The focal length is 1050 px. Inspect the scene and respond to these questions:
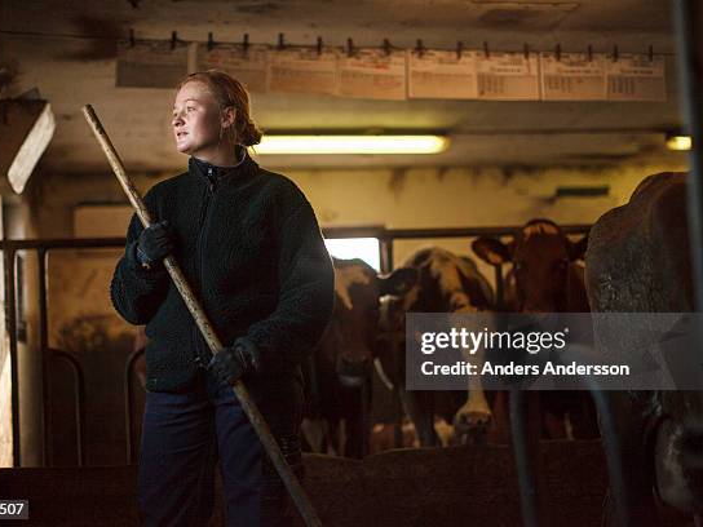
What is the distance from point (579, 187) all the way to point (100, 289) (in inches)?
192

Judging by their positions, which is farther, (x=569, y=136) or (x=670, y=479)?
(x=569, y=136)

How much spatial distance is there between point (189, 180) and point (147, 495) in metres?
0.75

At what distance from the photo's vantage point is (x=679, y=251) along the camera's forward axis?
3.00 metres

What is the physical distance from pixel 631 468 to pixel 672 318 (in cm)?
48

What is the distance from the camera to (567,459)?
422 cm

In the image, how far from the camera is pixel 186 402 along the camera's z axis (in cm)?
238

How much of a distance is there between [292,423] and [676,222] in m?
1.34

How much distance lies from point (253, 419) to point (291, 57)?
11.9 feet

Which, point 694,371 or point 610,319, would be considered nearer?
point 694,371

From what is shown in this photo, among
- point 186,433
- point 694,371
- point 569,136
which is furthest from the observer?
point 569,136

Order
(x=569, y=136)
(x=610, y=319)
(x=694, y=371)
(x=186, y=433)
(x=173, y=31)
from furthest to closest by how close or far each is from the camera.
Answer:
(x=569, y=136), (x=173, y=31), (x=610, y=319), (x=694, y=371), (x=186, y=433)

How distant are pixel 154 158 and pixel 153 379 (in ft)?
23.9

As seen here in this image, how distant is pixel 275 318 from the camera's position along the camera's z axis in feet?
7.77

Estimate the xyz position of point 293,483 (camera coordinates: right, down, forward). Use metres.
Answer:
(-0.13, 0.49, 2.30)

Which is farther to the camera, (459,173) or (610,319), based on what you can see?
(459,173)

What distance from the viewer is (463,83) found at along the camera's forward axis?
5.82m

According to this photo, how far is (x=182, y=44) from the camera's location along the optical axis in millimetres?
5451

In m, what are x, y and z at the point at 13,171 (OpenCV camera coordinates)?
(-1.64, -0.45, 5.07)

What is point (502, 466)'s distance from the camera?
418 cm

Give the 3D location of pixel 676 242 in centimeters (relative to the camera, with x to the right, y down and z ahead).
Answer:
(93, -6, 302)

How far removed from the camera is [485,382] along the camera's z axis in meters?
6.08

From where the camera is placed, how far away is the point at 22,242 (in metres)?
4.98
